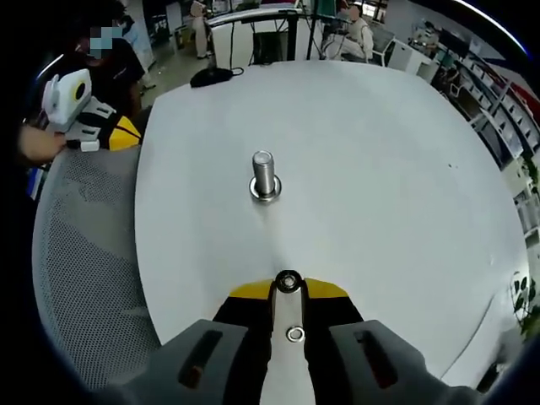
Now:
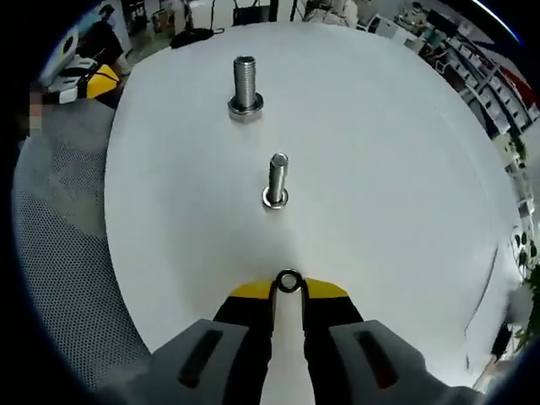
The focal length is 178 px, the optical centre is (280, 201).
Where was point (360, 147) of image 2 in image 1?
[366, 231]
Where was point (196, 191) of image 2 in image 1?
[223, 267]
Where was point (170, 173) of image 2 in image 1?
[200, 245]
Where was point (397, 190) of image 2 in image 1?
[392, 269]
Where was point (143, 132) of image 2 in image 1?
[170, 192]
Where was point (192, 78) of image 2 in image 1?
[216, 136]
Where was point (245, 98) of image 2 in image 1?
[267, 186]
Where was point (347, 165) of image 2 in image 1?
[350, 251]
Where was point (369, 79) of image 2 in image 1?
[388, 140]
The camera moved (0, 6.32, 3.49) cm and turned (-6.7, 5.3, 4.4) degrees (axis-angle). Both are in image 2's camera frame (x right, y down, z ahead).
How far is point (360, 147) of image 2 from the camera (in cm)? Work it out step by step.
Same point in image 1: (366, 231)
Lens distortion: too large to triangulate
Estimated depth ≈ 17.1 cm
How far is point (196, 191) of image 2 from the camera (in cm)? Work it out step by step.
Same point in image 1: (223, 267)
Lens distortion: too large to triangulate
Estimated depth ≈ 14.0 cm
